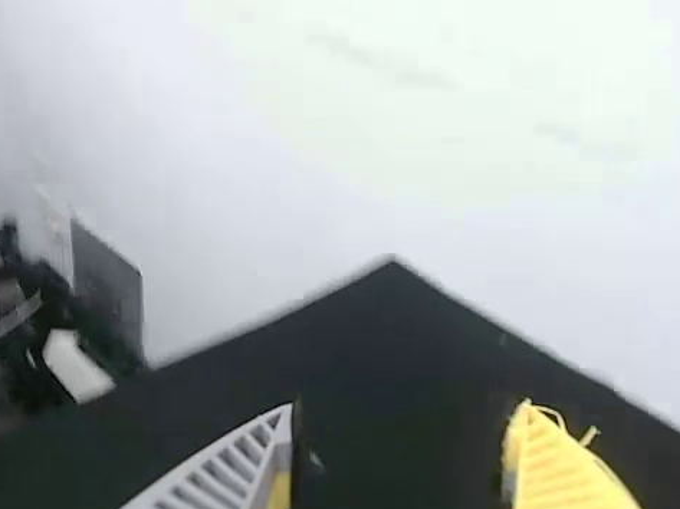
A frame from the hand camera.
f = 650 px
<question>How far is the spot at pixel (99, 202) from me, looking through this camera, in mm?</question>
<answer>1368 millimetres</answer>
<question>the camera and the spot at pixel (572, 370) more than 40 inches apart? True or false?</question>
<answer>false</answer>
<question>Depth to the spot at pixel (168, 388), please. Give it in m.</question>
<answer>0.577 metres</answer>
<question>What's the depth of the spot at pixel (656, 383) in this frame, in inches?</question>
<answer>25.3 inches</answer>
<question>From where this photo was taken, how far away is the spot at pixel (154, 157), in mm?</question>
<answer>1170 millimetres</answer>
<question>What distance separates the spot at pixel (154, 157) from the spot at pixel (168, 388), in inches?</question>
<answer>27.0 inches</answer>
